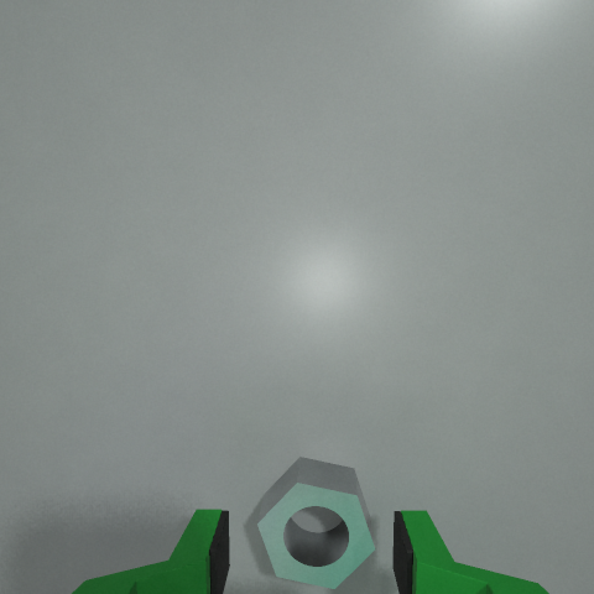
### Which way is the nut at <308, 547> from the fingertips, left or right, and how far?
1 mm left

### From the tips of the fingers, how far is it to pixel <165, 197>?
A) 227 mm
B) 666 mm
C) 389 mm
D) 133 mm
D) 133 mm

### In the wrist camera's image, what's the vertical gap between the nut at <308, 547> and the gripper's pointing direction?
19 mm down

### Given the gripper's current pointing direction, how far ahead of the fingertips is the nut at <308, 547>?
23 mm

